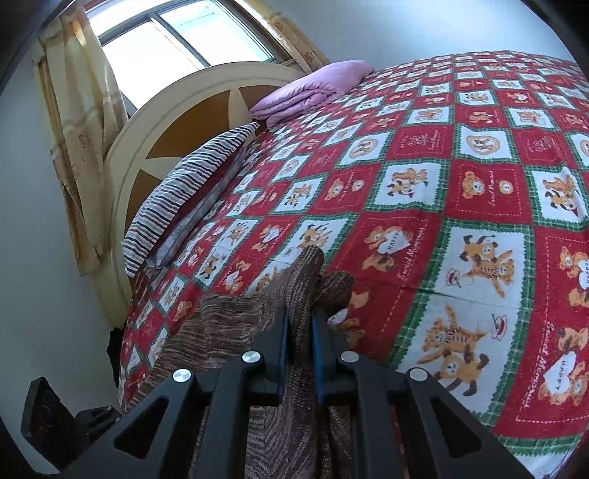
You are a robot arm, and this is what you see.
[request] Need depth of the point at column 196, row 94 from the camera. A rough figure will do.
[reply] Approx. 0.82 m
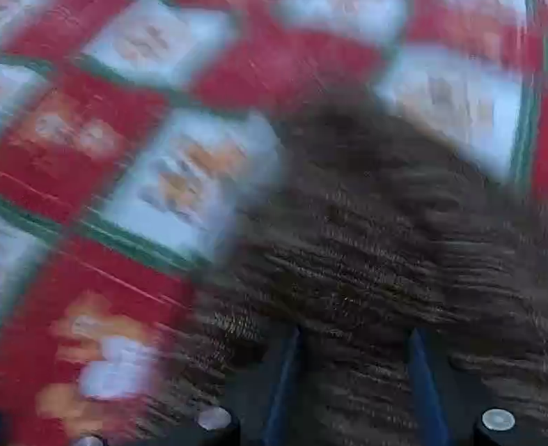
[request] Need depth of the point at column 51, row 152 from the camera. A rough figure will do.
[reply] Approx. 0.21 m
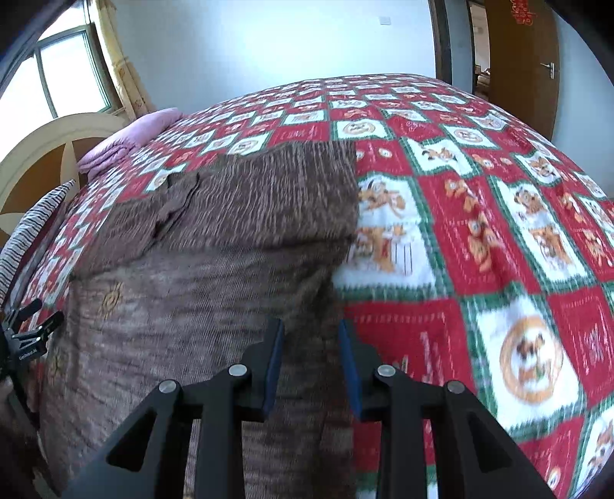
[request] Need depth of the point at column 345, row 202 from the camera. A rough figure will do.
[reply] Approx. 0.20 m
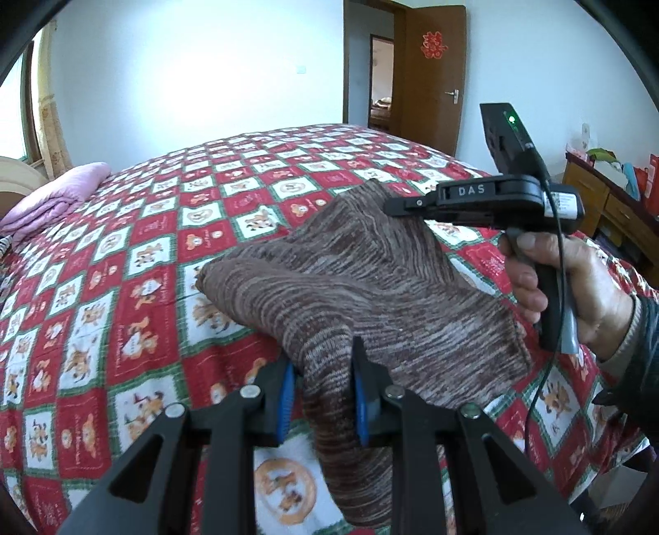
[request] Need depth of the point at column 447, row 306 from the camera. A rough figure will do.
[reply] Approx. 0.17 m
